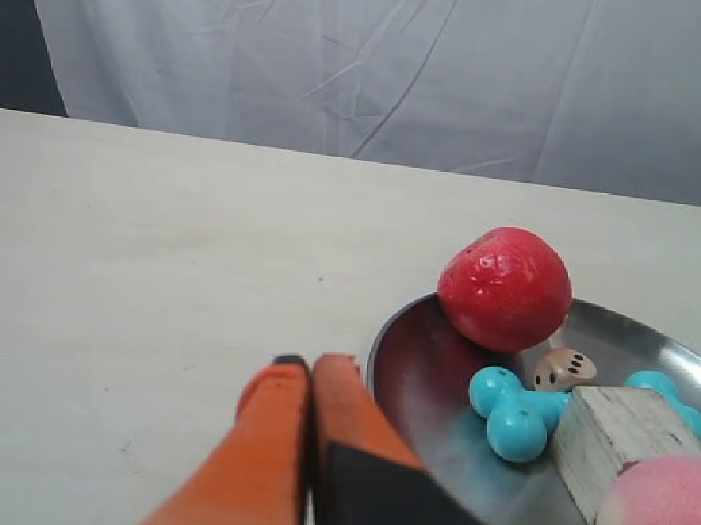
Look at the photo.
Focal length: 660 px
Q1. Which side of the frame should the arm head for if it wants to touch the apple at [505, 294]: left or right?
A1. Right.

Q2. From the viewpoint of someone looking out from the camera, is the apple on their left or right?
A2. Right.

